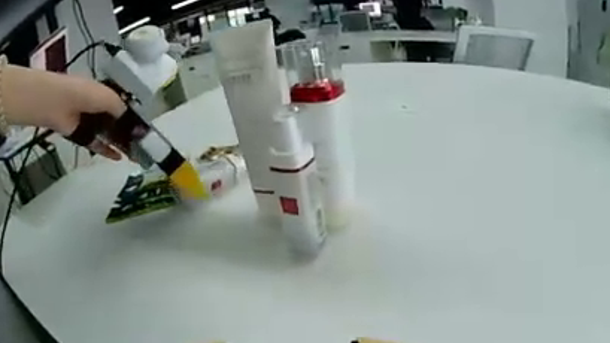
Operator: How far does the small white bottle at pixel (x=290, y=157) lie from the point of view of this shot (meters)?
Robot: 0.217 meters
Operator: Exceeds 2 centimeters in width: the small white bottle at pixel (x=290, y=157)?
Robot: Yes
